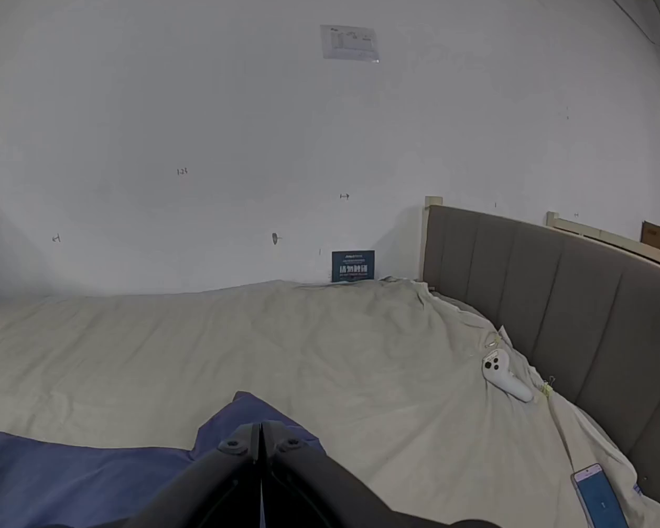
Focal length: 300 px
Point (281, 483) sits seven centimetres from the camera.
Seen from the camera, point (333, 176) lies at a depth of one hundred eleven centimetres.
From where the picture was taken, point (97, 410) is about thirty-seven centimetres away.
The Euclidean distance from point (333, 176) to point (414, 325) measures sixty-three centimetres.
Looking through the camera, point (520, 196) is about one hundred twenty-nine centimetres away.
Comparing point (414, 325) with point (268, 282), the nearer to the camera is point (414, 325).
Straight-line distance, point (268, 282) to point (281, 483): one hundred eight centimetres.
